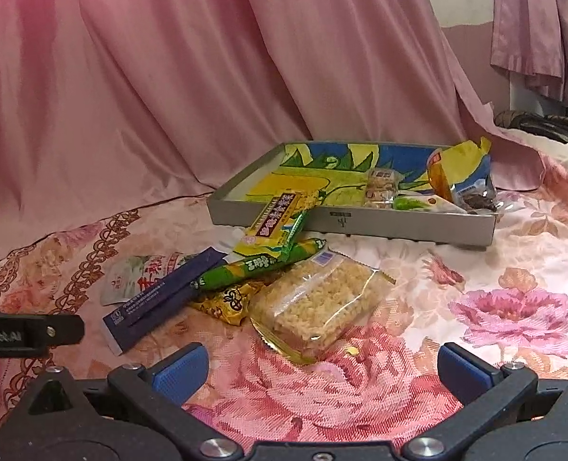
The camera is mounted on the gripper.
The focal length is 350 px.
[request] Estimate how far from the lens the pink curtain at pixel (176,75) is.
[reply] about 558 mm
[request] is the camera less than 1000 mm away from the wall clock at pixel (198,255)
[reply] no wall clock visible
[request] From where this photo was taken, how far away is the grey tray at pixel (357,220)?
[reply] about 378 mm
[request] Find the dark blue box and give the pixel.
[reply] (164,298)
